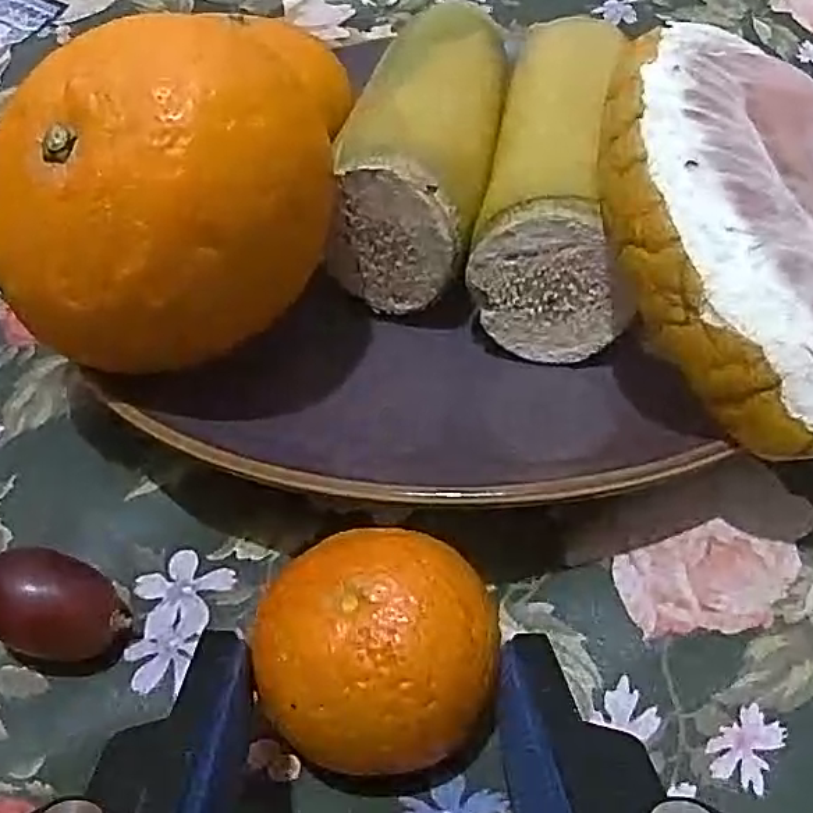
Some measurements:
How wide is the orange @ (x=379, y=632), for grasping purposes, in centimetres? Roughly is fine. It's about 3 centimetres across.
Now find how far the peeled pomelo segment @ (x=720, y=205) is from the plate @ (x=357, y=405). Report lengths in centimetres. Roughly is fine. It's about 8 centimetres.
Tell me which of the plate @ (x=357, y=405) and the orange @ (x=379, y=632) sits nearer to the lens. That would be the orange.
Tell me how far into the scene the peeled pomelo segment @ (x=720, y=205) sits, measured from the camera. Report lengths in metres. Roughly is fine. I'd estimate 0.12 metres.
